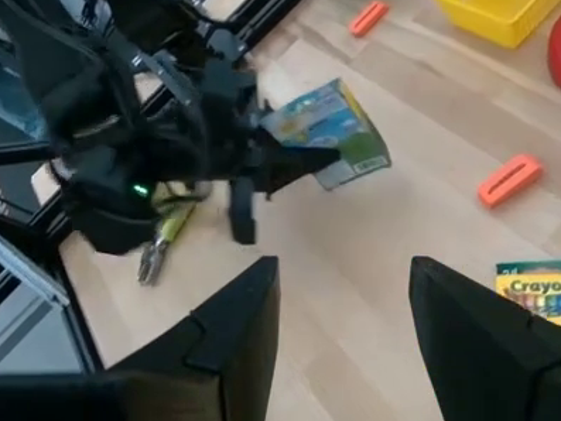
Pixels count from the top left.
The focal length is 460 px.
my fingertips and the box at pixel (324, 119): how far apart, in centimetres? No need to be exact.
32

